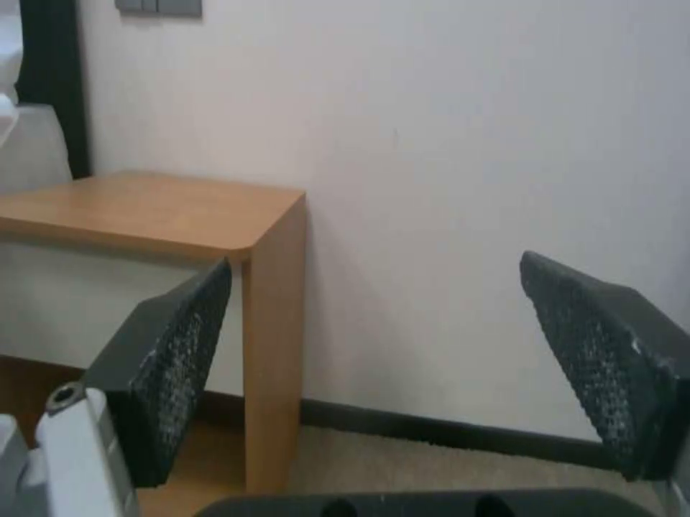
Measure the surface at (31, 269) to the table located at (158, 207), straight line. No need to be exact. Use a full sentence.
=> The actual distance between the surface at (31, 269) and the table located at (158, 207) is close to 17cm.
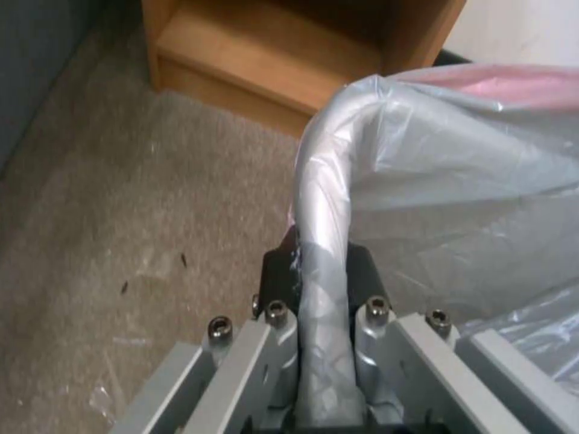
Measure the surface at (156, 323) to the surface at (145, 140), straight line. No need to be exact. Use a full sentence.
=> The actual distance between the surface at (156, 323) and the surface at (145, 140) is close to 21cm.
